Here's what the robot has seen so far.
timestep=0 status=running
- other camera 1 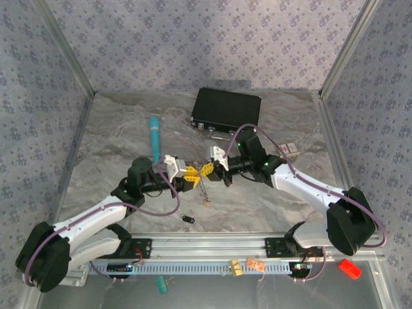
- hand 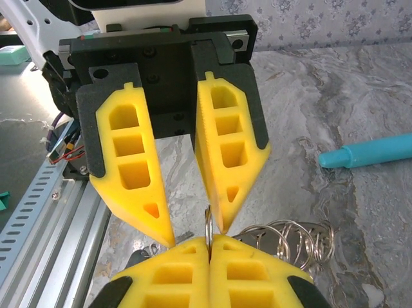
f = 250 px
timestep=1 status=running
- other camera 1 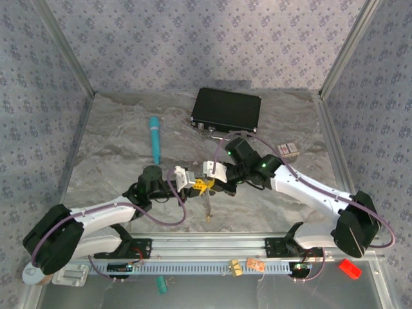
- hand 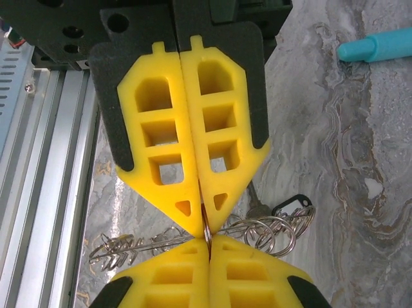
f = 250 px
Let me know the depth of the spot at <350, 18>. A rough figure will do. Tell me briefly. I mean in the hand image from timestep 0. It's about 58 centimeters away.
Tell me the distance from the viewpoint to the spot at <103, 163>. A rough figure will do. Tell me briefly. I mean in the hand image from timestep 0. Depth: 9 centimeters.
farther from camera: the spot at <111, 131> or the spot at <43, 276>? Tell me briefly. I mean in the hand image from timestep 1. The spot at <43, 276> is farther.
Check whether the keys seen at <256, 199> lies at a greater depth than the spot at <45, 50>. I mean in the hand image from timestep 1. yes
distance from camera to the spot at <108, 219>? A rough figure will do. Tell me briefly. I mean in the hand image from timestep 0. It's about 33 centimeters away.
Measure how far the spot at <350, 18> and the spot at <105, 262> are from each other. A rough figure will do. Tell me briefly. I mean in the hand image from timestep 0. I get 70 centimeters.
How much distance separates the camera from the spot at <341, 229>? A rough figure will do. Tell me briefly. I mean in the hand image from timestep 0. Its depth is about 29 centimeters.
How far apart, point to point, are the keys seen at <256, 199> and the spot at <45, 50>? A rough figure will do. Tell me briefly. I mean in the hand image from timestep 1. Looks like 21 centimeters.
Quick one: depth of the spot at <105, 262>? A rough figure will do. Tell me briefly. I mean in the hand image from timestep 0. The spot at <105, 262> sits about 28 centimeters away.
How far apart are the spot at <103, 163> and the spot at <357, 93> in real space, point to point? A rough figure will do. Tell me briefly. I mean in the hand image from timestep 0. ~50 centimeters
